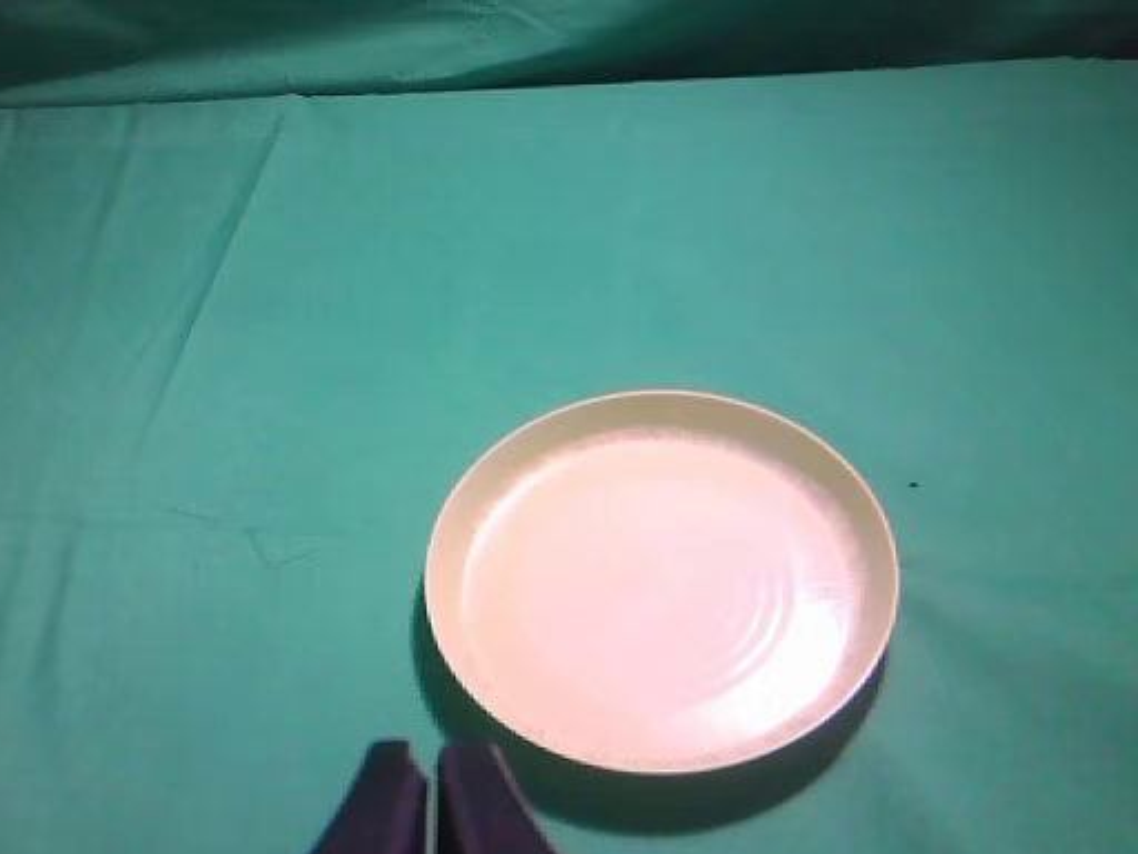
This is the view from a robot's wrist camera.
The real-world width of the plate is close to 7.3 inches.
